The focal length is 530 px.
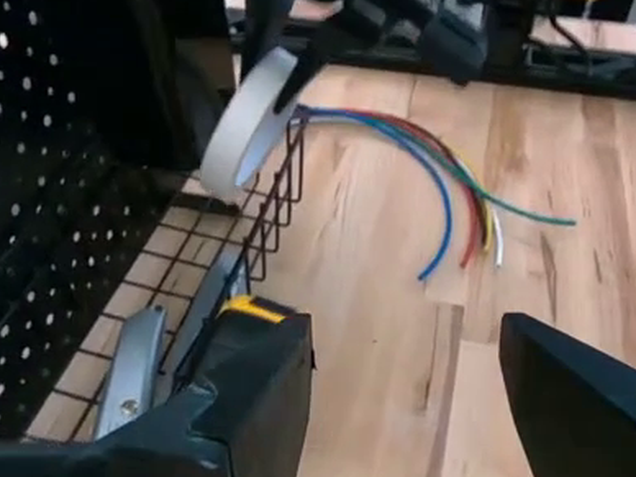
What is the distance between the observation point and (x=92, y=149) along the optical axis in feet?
1.225

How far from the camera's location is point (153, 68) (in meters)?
0.291

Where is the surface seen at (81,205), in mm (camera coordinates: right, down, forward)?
(-158, -22, 371)

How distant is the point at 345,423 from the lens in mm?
353

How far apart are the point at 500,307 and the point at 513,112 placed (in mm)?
263

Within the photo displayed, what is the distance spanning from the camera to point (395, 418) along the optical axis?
1.157 ft

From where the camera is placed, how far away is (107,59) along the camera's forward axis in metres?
0.293

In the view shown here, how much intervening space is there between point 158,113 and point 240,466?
28.4 cm

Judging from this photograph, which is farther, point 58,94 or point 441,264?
point 441,264

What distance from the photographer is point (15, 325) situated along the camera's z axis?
0.328m

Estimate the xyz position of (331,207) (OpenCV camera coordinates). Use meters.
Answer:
(0.014, -0.028, 0.491)

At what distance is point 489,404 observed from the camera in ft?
1.158

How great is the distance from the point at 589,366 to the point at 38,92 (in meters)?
0.332

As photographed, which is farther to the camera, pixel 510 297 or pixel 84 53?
pixel 510 297

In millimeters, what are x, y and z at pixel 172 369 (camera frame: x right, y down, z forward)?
(-92, 84, 346)

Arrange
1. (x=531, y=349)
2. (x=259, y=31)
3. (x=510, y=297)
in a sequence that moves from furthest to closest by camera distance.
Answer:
(x=510, y=297) → (x=259, y=31) → (x=531, y=349)

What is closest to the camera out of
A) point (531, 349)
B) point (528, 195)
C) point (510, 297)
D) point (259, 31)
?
point (531, 349)

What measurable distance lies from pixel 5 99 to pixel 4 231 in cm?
7.3

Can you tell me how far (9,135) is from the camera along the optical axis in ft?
1.003

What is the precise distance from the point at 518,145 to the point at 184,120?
35.3cm

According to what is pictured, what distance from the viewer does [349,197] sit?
498mm

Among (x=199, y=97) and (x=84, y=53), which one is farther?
(x=199, y=97)

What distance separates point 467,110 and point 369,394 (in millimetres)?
349
